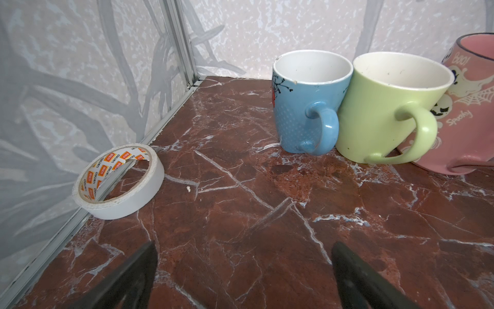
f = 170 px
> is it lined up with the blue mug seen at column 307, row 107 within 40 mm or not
No
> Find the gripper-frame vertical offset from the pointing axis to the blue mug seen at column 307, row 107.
Up by 49 mm
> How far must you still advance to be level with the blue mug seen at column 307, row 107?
~114 mm
